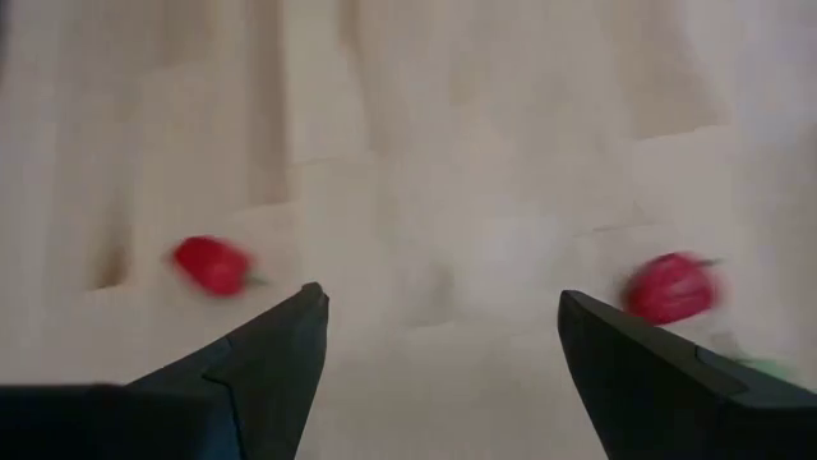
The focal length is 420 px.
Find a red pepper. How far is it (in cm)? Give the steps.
Position in the image: (213, 262)
Endpoints: (184, 241), (245, 286)
Size in pixels = √((245 - 184)² + (286 - 241)²) = 76 px
Real size ≈ 3.6 cm
Depth = focal length · real size / size in pixels = 420 · 3.6 / 76 = 19.9 cm
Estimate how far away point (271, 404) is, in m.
0.070
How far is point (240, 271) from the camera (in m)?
0.202
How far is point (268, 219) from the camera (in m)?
0.222
